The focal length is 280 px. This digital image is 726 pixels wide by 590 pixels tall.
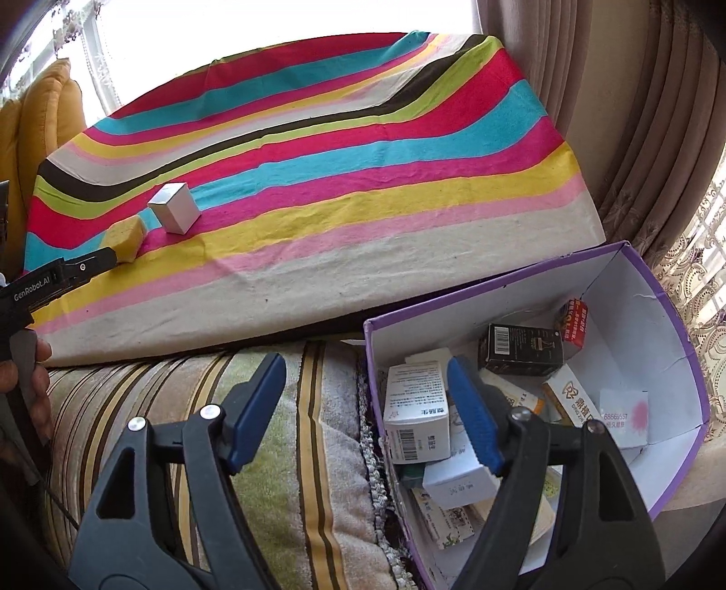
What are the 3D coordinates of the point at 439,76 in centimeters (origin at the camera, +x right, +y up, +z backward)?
(11.3, 32.6, -34.5)

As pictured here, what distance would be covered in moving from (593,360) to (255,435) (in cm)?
35.1

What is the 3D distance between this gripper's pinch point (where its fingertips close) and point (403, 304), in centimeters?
7.3

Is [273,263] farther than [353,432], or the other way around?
[273,263]

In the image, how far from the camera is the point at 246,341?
0.187 m

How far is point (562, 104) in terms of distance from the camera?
418 millimetres

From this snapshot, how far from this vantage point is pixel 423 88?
369mm

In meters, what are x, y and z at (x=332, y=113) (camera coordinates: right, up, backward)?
(-0.061, 0.288, -0.414)

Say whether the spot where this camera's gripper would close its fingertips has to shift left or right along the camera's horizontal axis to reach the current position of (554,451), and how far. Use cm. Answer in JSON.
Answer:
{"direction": "right", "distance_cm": 5.3}

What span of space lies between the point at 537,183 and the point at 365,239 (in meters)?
0.219

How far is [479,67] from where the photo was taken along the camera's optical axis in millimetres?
299

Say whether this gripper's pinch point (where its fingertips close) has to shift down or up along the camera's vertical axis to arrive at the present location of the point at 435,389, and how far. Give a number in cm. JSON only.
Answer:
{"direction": "down", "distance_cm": 3.3}

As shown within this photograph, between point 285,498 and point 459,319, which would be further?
point 459,319

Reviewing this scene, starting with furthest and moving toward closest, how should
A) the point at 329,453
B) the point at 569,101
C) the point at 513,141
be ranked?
the point at 569,101 → the point at 513,141 → the point at 329,453

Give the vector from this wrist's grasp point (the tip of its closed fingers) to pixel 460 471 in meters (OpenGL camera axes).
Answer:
(0.054, -0.077, -0.002)

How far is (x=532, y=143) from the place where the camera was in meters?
0.275

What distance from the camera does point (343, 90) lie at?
18.65 inches

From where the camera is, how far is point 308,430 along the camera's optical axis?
5.29 inches

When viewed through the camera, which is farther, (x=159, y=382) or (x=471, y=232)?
(x=471, y=232)

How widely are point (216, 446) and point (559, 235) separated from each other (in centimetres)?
29.1

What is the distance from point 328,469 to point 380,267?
0.461ft

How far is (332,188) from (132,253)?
0.236 metres

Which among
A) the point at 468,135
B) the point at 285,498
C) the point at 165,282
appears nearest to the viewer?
the point at 285,498

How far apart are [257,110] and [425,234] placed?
0.490 metres

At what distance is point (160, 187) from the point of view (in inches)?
12.68

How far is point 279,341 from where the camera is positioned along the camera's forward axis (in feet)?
0.642

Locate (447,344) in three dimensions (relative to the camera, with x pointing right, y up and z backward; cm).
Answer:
(7.5, -6.0, -25.2)
